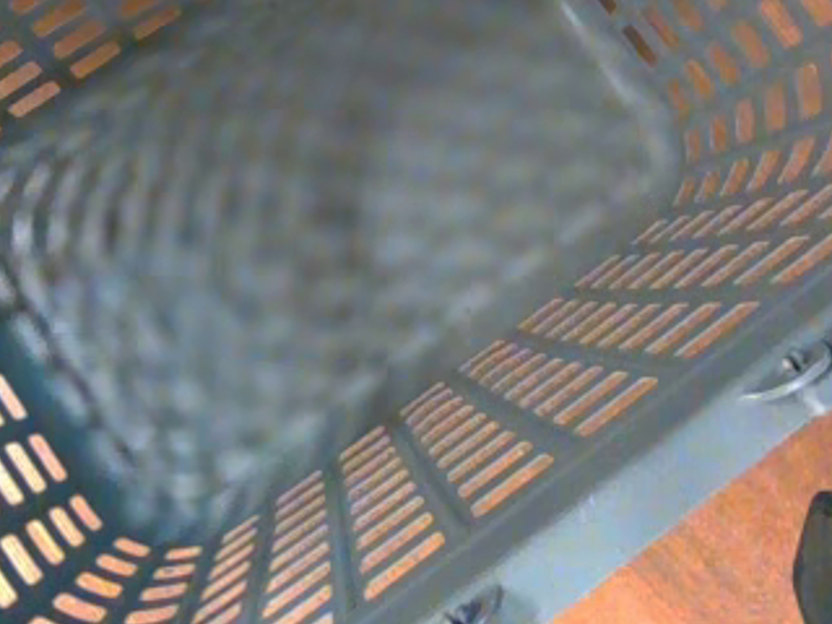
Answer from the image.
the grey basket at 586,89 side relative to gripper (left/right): right
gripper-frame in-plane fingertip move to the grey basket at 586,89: right by 0.107 m, down by 0.055 m
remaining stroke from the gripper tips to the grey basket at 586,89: 0.385 m
